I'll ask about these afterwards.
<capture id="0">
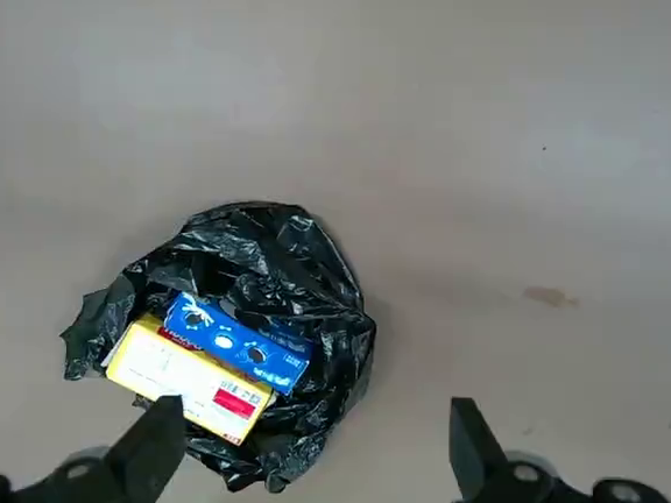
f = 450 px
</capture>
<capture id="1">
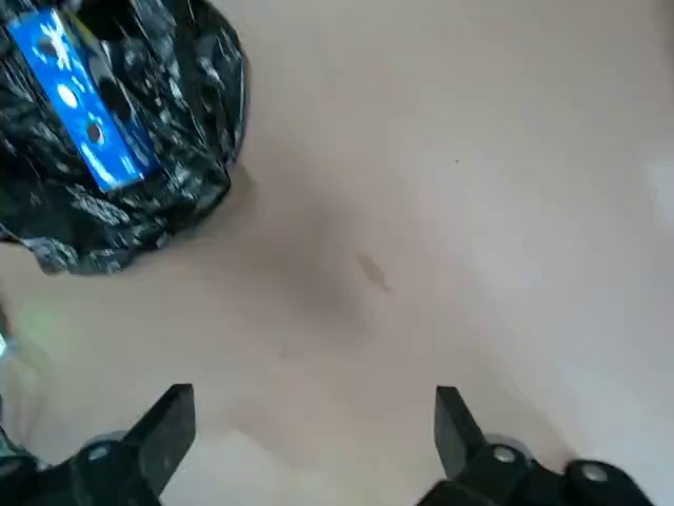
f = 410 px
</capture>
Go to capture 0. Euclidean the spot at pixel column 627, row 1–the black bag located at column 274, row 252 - 49 centimetres.
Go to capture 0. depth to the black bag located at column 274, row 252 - 49 centimetres.
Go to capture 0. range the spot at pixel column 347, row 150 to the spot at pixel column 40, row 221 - 40 centimetres.
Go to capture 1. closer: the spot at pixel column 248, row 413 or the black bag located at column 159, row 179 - The black bag located at column 159, row 179.
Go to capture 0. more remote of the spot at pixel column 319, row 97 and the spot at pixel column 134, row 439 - The spot at pixel column 319, row 97.
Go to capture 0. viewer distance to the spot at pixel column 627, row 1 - 51 centimetres.
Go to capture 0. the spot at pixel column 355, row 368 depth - 55 centimetres.
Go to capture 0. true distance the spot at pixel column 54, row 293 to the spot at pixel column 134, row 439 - 59 centimetres.
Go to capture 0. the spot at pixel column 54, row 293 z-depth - 60 centimetres.
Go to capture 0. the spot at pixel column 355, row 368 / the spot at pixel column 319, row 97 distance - 33 centimetres.
